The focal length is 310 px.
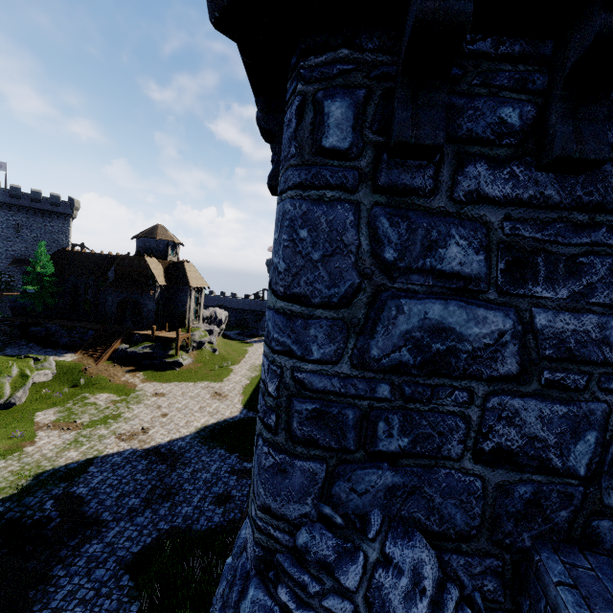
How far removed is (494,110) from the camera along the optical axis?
206cm

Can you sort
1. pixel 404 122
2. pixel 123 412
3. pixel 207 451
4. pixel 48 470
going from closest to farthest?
pixel 404 122
pixel 48 470
pixel 207 451
pixel 123 412

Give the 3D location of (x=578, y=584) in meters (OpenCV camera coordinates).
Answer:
(1.71, 1.74, 1.92)

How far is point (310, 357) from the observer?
2.21 metres

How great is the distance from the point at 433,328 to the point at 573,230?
1.15 m

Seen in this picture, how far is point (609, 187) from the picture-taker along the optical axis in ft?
6.79

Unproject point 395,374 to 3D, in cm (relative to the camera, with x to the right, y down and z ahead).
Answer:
(64, 48, 220)

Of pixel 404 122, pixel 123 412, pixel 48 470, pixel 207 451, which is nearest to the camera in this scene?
pixel 404 122

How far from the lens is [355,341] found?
2193mm

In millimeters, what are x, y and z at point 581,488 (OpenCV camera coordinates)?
(1990, 1319, 2215)

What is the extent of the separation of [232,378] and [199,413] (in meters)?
9.66

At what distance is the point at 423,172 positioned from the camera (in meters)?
2.10

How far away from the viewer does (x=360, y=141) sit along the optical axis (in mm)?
2098

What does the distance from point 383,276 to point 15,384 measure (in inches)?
1296

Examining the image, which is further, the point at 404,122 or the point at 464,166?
the point at 464,166

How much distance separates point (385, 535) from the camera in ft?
7.22

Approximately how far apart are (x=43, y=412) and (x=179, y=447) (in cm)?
1190

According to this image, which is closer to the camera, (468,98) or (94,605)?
(468,98)

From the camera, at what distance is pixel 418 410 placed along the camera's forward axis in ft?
7.26

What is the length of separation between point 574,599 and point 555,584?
12 centimetres

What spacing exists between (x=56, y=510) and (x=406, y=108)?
826 inches

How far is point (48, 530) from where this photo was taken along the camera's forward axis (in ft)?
45.0

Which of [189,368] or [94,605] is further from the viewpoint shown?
[189,368]
